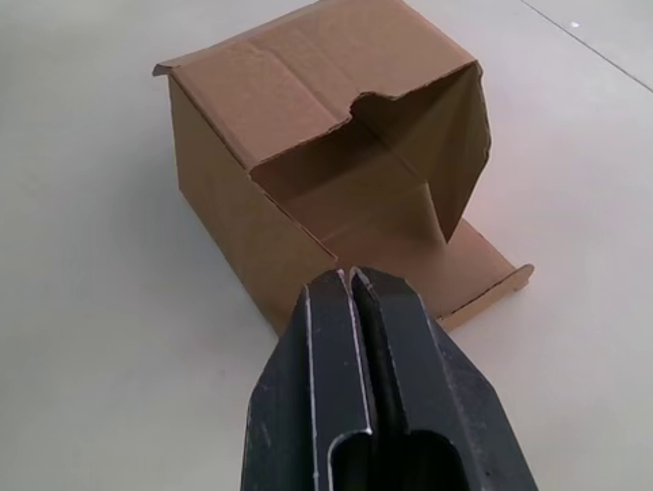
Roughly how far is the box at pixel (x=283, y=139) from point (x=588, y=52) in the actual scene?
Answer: 0.259 m
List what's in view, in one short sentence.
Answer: An open cardboard box, a dark gripper and a pale floor are in view.
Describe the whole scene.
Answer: An open, empty-looking cardboard box lies on a smooth, pale floor. Its opening has a cutout edge and a flap resting on the floor. The closed, dark jaws of a gripper reach in from the bottom of the view.
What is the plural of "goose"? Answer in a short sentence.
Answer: The plural of "goose" is "geese".
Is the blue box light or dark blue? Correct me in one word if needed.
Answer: Brown
